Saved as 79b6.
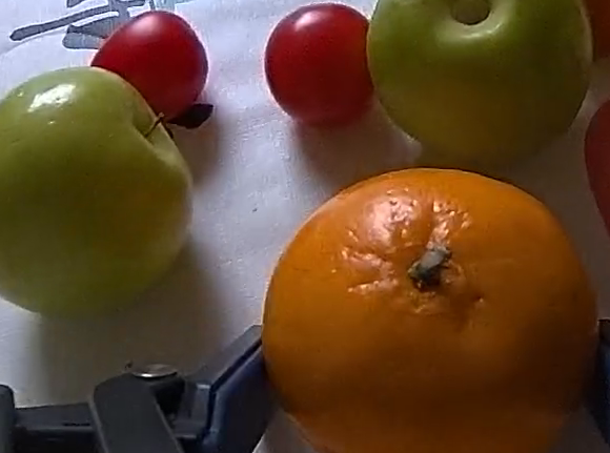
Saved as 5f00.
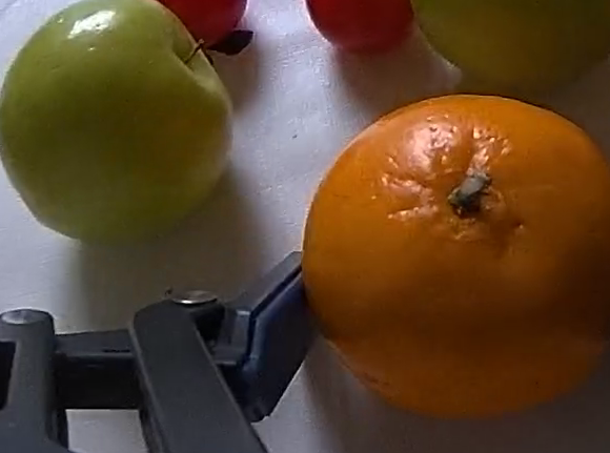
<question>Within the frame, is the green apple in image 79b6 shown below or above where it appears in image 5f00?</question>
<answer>below</answer>
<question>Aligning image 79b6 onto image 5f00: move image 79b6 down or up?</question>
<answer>up</answer>
